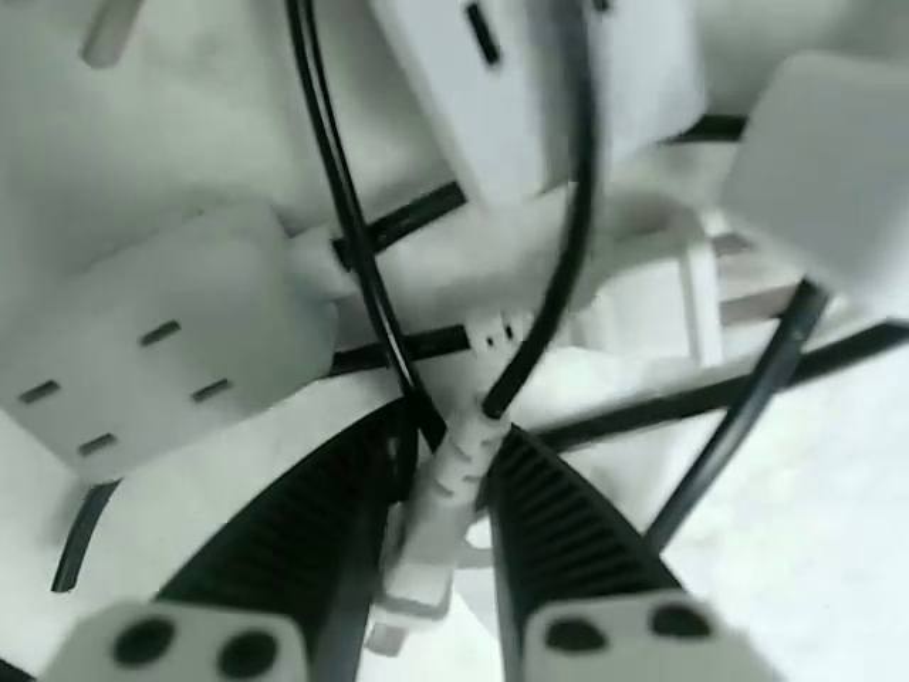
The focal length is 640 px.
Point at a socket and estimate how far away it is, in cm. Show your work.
Pixel: (156, 355)
Edge pixels: (113, 256), (208, 432)
Apparent size = √((208 − 113)² + (432 − 256)²) = 200 px
True size ≈ 3.2 cm
Depth = focal length × true size / apparent size = 640 × 3.2 / 200 = 10.2 cm
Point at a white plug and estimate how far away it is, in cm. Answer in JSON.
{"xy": [428, 549], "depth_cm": 11.3}
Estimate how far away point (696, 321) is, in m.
0.099
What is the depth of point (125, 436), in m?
0.106
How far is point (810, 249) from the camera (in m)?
0.067
